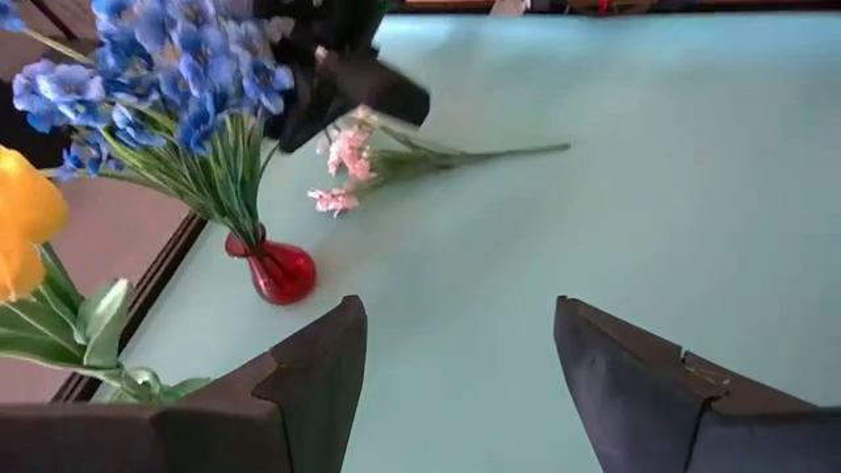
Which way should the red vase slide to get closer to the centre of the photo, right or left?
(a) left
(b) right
(b)
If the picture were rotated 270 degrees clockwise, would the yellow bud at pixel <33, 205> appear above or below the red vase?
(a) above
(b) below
(b)
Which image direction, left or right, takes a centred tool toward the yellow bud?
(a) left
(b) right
(a)
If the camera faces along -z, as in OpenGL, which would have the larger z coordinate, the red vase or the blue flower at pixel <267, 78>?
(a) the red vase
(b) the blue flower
(b)
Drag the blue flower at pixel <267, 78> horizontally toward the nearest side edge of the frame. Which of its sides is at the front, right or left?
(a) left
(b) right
(a)
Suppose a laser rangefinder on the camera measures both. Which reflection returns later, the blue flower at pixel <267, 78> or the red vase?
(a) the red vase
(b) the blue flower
(a)
